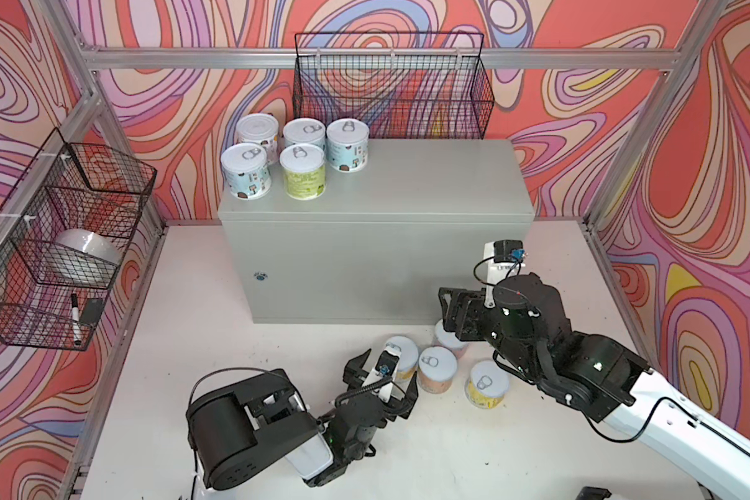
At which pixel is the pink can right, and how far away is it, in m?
(443, 337), 0.950 m
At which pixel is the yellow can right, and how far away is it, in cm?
(486, 386), 87.9 cm
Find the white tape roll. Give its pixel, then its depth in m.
(79, 254), 0.707 m
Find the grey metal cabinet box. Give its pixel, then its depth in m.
(430, 201), 0.785 m
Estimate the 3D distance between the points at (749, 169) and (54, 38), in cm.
126.7
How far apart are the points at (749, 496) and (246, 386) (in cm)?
50.7
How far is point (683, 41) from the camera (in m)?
0.899
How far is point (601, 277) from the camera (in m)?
1.130
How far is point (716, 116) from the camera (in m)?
0.852
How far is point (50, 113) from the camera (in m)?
0.843
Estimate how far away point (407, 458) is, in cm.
85.3
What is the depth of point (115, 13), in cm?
86.2
